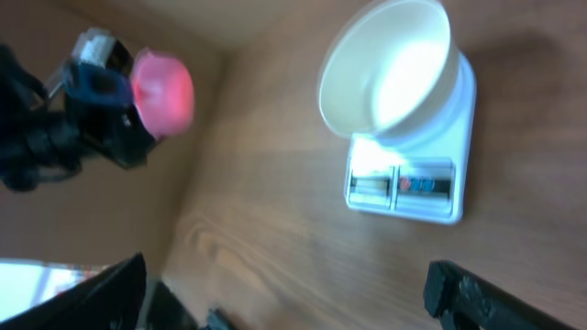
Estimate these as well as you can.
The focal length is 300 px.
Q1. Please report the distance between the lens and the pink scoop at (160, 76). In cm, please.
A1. 26.3 cm

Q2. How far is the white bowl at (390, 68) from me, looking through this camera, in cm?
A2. 38.7 cm

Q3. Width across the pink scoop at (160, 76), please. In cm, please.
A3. 5.2 cm

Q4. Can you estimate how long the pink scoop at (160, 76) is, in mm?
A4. 76 mm

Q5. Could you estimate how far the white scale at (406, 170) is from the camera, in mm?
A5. 355 mm

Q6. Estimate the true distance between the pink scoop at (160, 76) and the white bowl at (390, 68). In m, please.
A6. 0.280 m

